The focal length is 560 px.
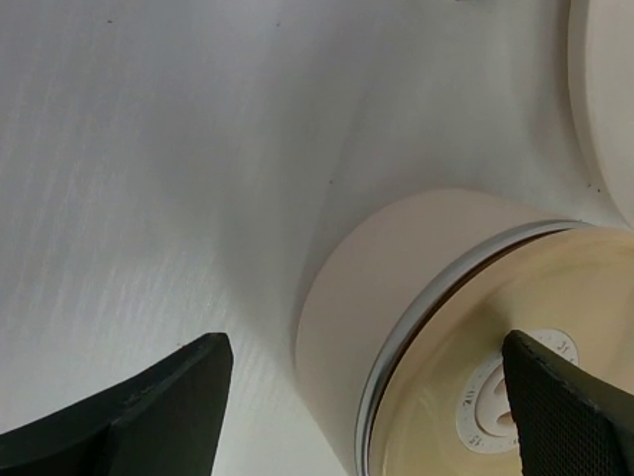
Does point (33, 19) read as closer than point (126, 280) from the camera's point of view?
Yes

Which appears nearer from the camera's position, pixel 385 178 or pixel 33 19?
pixel 33 19

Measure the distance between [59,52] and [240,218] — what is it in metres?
0.067

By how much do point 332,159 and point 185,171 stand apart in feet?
0.156

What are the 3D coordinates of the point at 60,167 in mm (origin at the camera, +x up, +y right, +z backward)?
(19, -70, -161)

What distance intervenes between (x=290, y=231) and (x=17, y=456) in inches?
4.99

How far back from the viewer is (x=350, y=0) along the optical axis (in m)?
0.177

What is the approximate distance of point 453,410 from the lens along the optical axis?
0.147m

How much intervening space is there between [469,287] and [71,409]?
89 mm

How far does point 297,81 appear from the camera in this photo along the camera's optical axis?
178mm

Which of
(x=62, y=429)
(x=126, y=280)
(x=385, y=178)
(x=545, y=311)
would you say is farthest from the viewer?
(x=385, y=178)

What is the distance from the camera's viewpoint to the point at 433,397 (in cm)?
14.2

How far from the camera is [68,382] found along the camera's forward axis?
178mm

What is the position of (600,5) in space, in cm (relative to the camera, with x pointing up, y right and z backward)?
(8.6, 10.4, -20.3)

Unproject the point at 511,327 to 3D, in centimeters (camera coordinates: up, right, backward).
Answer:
(-2.3, 5.1, -14.2)

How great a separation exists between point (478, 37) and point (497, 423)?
13.0 cm

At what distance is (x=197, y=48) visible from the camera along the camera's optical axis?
0.541ft

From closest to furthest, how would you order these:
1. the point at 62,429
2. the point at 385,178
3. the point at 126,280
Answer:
the point at 62,429, the point at 126,280, the point at 385,178

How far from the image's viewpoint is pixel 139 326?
0.181 meters

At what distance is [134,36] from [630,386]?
180 mm

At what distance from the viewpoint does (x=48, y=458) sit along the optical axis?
7.1 centimetres

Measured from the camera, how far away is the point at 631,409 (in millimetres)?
87
